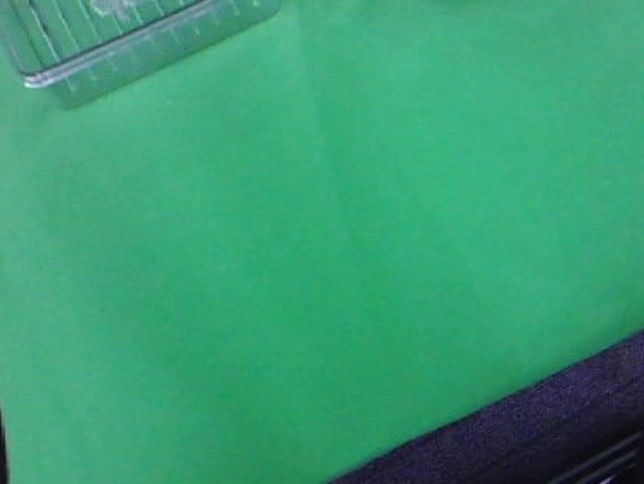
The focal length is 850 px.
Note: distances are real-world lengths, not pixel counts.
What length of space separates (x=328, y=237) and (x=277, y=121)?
0.063 m

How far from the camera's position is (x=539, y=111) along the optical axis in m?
0.414

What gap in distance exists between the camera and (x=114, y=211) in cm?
39.6

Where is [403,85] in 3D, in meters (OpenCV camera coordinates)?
(0.040, -0.077, 0.415)

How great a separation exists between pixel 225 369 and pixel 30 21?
7.73 inches

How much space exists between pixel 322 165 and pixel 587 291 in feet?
0.446

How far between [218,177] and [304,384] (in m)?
0.105

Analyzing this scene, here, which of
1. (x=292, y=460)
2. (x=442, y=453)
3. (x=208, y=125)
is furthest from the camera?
(x=442, y=453)

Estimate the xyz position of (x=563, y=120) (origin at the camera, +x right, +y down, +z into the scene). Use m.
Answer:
(0.118, -0.059, 0.413)

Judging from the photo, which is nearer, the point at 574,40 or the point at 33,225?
the point at 33,225

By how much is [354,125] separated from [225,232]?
81 millimetres

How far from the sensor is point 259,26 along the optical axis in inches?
16.56

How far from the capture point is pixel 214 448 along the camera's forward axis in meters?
0.372

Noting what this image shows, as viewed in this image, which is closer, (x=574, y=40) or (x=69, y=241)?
(x=69, y=241)

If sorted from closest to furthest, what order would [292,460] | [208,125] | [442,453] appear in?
[292,460], [208,125], [442,453]

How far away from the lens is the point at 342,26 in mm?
422

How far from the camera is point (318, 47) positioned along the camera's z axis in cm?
41.9

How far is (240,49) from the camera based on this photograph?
418 millimetres

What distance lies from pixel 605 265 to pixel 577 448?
68.1 cm

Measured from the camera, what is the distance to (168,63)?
1.359ft

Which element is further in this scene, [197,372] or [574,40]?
[574,40]

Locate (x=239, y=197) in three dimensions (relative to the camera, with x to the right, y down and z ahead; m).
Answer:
(-0.039, -0.021, 0.399)

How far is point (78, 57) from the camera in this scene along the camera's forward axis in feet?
1.174
